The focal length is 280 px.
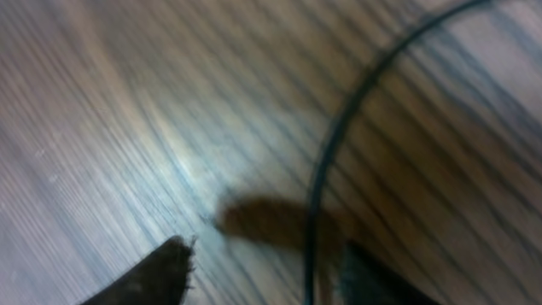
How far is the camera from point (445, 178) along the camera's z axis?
0.09m

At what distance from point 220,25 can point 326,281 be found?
0.10 m

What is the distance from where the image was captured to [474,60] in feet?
0.25

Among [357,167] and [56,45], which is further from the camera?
[56,45]

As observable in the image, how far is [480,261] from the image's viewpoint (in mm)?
88

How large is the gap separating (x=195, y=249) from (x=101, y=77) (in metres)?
0.08

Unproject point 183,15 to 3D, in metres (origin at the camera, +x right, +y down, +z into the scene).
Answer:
(-0.030, -0.048, 0.096)

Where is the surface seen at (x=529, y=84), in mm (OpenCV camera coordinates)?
(71, -19, 76)

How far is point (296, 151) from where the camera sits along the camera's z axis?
0.314ft

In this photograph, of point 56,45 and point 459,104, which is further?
point 56,45

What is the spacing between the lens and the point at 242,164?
0.10m

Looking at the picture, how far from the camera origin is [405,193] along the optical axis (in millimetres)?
89

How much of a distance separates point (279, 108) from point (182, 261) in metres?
0.06

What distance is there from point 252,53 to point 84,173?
92mm

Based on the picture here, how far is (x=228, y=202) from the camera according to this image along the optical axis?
0.11 meters

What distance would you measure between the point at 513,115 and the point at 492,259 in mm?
45

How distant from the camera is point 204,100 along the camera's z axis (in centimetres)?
10.0

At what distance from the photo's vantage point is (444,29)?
78mm

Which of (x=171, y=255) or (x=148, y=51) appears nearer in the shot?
(x=171, y=255)

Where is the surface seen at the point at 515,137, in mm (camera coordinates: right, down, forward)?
(70, -4, 79)
